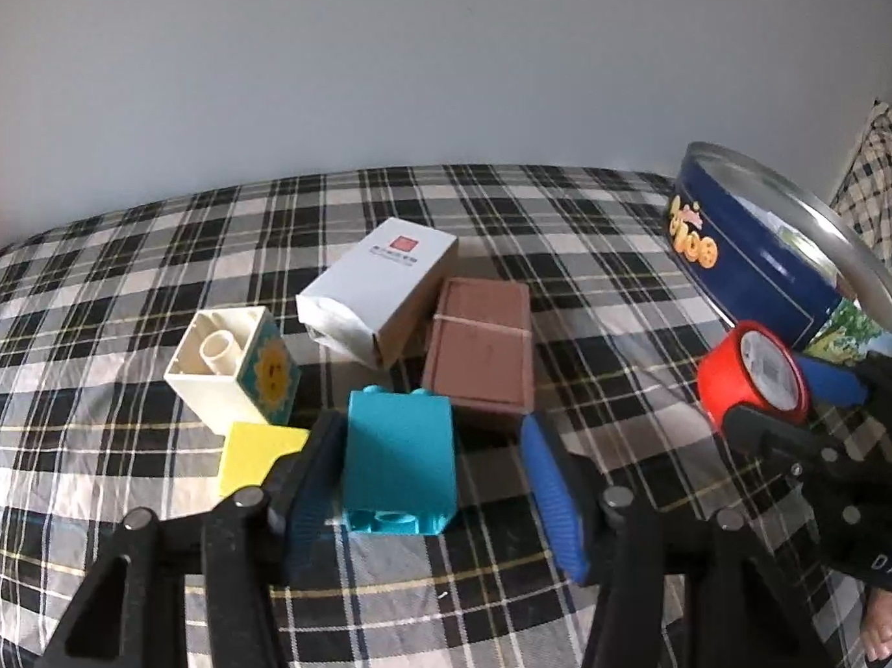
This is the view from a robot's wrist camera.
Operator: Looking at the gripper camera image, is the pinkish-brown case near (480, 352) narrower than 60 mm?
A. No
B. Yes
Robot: B
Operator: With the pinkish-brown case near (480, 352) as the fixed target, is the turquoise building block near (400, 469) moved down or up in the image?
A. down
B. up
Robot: B
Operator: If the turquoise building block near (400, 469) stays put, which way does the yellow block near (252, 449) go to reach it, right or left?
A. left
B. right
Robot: B
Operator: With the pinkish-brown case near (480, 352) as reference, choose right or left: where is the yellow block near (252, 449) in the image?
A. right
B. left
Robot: B
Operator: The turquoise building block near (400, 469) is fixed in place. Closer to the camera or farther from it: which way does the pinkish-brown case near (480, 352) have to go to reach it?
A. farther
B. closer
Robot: B
